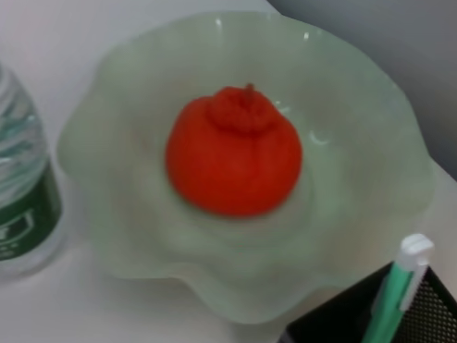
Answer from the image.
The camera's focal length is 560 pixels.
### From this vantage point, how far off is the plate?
0.381 meters.

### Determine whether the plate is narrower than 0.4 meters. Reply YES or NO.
YES

